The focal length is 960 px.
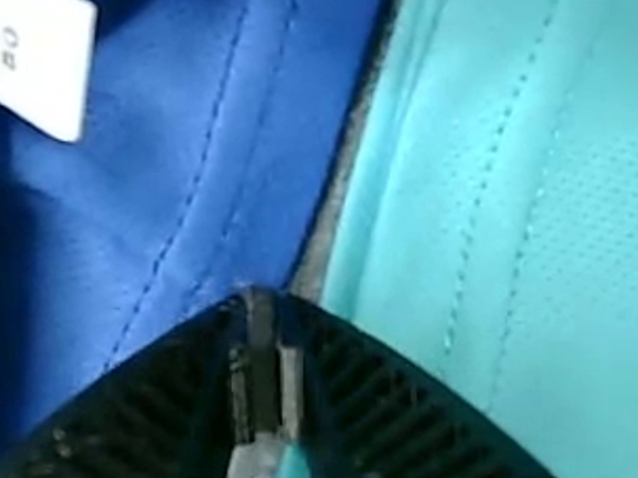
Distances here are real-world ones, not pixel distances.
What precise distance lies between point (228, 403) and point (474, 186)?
3.9cm

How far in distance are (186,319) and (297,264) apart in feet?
0.051

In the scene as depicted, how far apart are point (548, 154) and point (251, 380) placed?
45 mm

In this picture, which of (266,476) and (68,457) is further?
(266,476)

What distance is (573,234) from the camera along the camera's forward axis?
4.69 inches

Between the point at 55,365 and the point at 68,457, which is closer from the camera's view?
the point at 68,457

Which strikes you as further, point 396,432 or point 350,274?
point 350,274

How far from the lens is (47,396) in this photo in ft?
0.396

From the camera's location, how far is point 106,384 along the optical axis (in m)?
0.105

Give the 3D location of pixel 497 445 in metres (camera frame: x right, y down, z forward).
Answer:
(0.018, 0.020, 0.097)

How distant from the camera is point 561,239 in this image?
0.119m

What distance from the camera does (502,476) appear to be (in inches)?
3.68

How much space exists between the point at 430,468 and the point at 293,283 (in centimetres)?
3.5

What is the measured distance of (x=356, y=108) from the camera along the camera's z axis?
116 mm

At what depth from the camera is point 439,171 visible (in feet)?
0.383

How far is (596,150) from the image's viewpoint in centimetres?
11.6

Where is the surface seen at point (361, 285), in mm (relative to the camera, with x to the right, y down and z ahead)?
(5, 6, 121)

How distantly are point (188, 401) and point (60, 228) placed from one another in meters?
0.026

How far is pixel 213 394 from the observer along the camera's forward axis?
0.108 meters

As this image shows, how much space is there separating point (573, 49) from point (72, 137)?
0.060 m

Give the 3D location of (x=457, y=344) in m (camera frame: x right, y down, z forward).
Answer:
(0.018, 0.013, 0.123)
